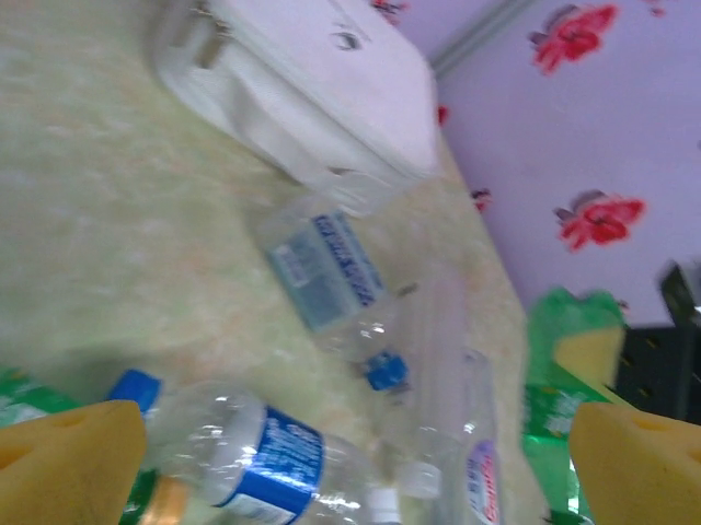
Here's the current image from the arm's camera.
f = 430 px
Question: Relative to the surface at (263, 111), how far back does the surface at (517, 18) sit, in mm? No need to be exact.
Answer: ~340 millimetres

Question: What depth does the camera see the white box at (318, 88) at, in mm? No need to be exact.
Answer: ~322 millimetres

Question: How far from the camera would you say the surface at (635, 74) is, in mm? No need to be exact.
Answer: ~587 millimetres

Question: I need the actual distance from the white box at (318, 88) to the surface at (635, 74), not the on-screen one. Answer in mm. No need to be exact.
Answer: ~510 millimetres

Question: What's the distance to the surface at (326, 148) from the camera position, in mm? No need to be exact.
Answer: ~358 millimetres

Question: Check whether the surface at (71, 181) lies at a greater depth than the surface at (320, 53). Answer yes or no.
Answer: No

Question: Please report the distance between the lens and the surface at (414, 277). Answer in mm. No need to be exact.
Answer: ~479 millimetres

